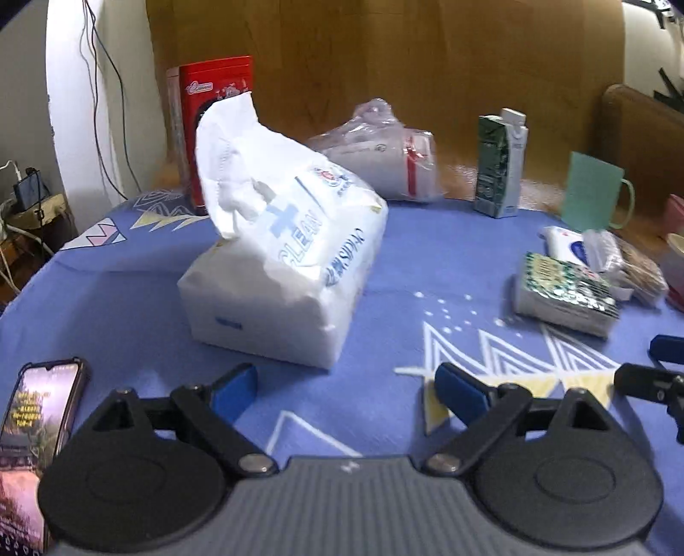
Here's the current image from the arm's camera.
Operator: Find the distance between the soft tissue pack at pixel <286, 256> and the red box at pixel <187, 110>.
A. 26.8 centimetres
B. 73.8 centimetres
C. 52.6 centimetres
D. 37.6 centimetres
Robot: A
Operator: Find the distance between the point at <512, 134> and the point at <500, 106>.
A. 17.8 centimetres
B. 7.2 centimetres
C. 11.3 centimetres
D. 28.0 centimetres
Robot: C
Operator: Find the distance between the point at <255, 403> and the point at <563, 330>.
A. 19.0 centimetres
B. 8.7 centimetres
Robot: A
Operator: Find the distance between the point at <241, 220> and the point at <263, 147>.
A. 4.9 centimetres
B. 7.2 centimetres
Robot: B
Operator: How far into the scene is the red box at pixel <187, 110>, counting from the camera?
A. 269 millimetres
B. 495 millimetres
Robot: A
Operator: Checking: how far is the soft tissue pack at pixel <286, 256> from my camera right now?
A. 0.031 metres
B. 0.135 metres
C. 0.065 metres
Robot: B
